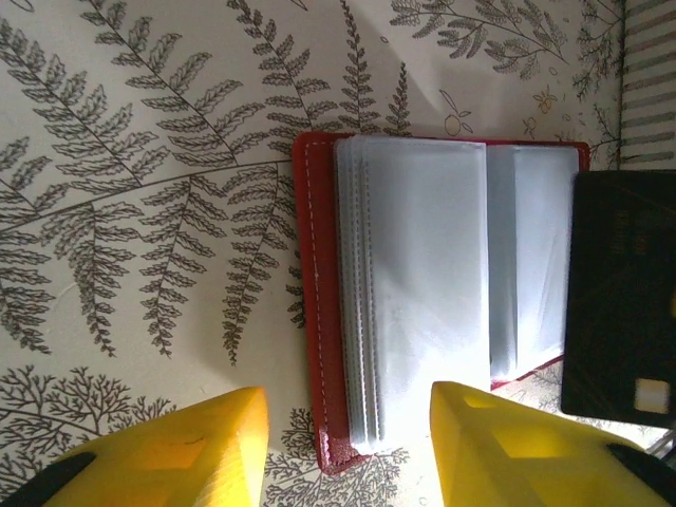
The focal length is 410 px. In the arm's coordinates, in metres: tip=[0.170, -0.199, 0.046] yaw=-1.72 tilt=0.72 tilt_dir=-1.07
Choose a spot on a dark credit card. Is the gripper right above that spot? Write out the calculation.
Dark credit card: pixel (620, 319)
Where the gripper would land: (282, 367)
Offset right in the image: about 0.099 m
Offset up in the image: about 0.010 m
Image right, in the arm's axes = (cos(yaw), sin(yaw)) = (cos(-1.72), sin(-1.72)) = (-0.149, -0.989)
Image up, in the arm's axes = (-sin(yaw), cos(yaw)) = (0.989, -0.149)
Move = offset right * image right + offset up * image up = 0.099 * (-0.149, -0.989) + 0.010 * (0.989, -0.149) = (-0.005, -0.099) m
New position = tip + move = (0.170, -0.199) + (-0.005, -0.099) = (0.165, -0.298) m
Distance to move = sqrt((-0.005)^2 + (-0.099)^2) = 0.099 m
Lined up (within 0.02 m)? 0.099 >= 0.02, so no
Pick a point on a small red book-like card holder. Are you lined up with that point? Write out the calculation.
Small red book-like card holder: pixel (313, 147)
Where the gripper would land: (282, 367)
Offset right in the image: about 0.006 m
Offset up in the image: about 0.064 m
Image right, in the arm's axes = (cos(yaw), sin(yaw)) = (cos(-1.72), sin(-1.72)) = (-0.149, -0.989)
Image up, in the arm's axes = (-sin(yaw), cos(yaw)) = (0.989, -0.149)
Move = offset right * image right + offset up * image up = 0.006 * (-0.149, -0.989) + 0.064 * (0.989, -0.149) = (0.062, -0.015) m
New position = tip + move = (0.170, -0.199) + (0.062, -0.015) = (0.232, -0.214) m
Distance to move = sqrt(0.062^2 + (-0.015)^2) = 0.064 m
Lined up (within 0.02 m)? 0.064 >= 0.02, so no
